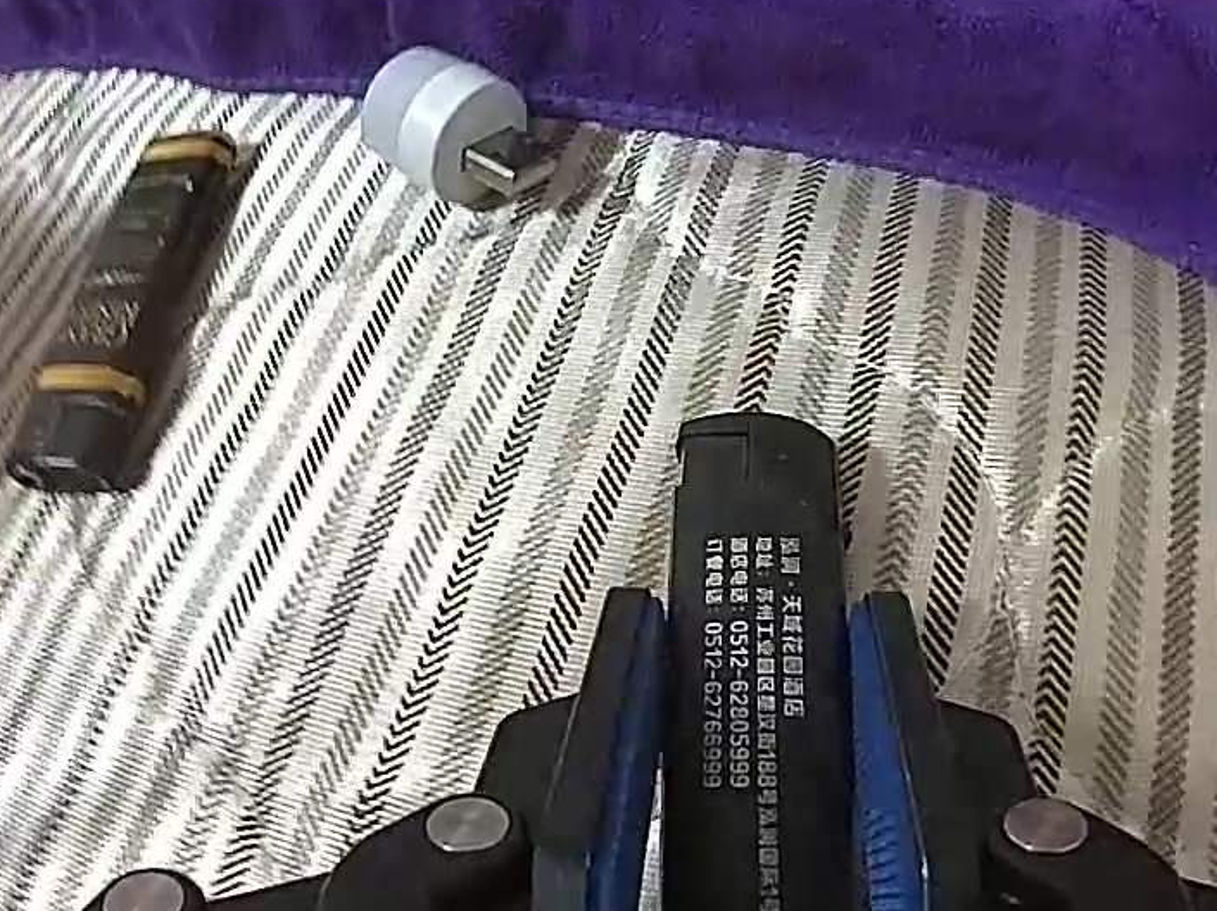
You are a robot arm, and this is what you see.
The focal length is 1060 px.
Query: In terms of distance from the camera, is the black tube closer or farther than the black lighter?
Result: farther
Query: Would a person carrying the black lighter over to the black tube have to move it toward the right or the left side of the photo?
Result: left
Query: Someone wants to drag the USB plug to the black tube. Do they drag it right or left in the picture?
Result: left
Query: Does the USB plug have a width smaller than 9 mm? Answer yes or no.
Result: no
